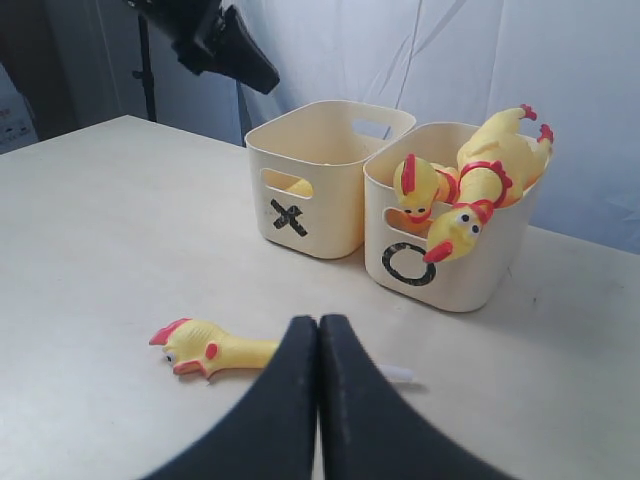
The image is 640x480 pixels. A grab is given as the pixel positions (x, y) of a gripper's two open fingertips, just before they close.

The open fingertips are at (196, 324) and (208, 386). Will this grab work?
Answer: Yes

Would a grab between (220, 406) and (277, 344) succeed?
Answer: No

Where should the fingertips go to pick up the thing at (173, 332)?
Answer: [[184, 390], [238, 329]]

